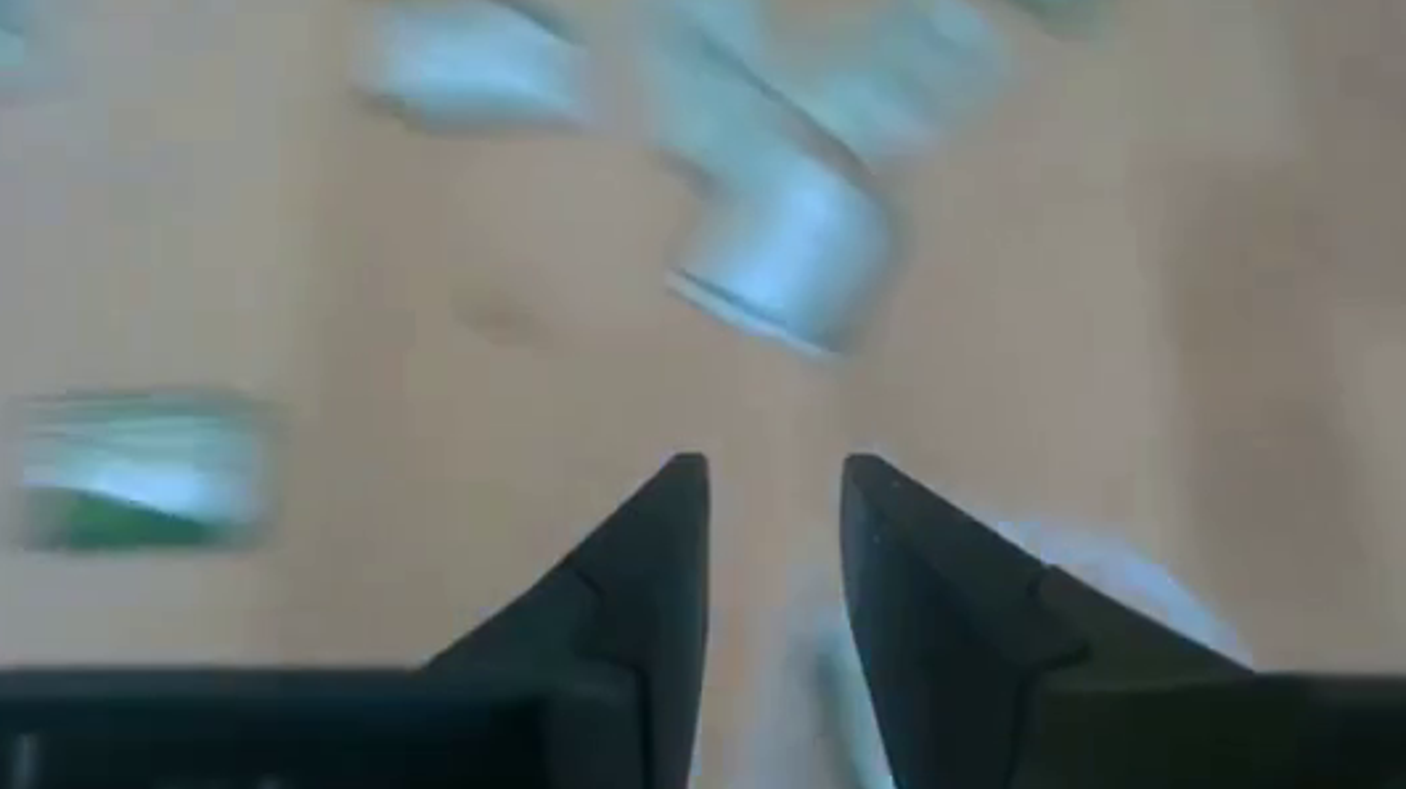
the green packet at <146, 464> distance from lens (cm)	22.6
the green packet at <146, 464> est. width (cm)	4.1
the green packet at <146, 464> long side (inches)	2.6
